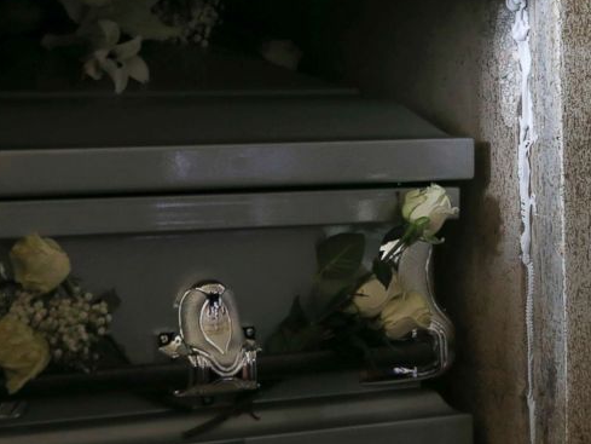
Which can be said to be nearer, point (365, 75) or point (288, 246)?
point (288, 246)

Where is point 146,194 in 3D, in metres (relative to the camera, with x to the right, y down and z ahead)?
(-0.19, -0.03, 1.71)

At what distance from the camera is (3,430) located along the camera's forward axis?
167 cm

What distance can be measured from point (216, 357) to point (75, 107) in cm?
38

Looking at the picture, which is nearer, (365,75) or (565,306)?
(565,306)

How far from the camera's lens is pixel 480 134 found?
188cm

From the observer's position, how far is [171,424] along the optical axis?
1.73 metres

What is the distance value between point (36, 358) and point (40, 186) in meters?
0.21

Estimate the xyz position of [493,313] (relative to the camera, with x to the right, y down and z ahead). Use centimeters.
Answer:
(28, 13, 187)

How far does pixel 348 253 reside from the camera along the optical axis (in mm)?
1801

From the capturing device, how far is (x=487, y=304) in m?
1.88

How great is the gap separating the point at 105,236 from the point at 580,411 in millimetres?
657

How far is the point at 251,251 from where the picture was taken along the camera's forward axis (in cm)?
179

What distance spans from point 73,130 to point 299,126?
303 millimetres

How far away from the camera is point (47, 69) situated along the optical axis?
1.87 metres

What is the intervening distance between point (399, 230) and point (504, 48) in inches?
11.2

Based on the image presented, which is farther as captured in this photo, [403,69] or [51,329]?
[403,69]

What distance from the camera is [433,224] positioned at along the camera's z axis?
5.84 feet

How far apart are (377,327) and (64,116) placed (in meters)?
0.50

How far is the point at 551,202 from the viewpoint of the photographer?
68.6 inches

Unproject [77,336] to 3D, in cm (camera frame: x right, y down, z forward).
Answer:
(-27, 14, 167)
